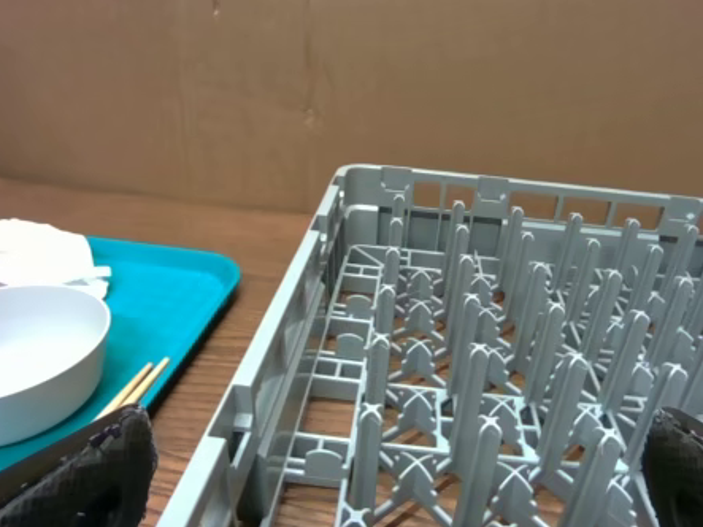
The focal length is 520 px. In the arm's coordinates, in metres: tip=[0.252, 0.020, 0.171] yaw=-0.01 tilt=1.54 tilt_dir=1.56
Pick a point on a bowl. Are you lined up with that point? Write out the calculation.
Bowl: pixel (0, 351)
Spot straight below the gripper: below the image
Offset right in the image ≈ -0.257 m
Offset up in the image ≈ 0.206 m
Image right, in the arm's axes = (cos(yaw), sin(yaw)) = (cos(-0.01), sin(-0.01)) = (1.000, -0.010)
Image up, in the arm's axes = (-sin(yaw), cos(yaw)) = (0.010, 1.000)
Move = offset right × image right + offset up × image up = -0.257 × (1.000, -0.010) + 0.206 × (0.010, 1.000) = (-0.255, 0.209) m
Goal = tip + move = (0.252, 0.020) + (-0.255, 0.209) = (-0.003, 0.229) m
Distance to move = √((-0.255)² + 0.209²) = 0.330 m
Lined up (within 0.02 m)? 0.330 ≥ 0.02, so no
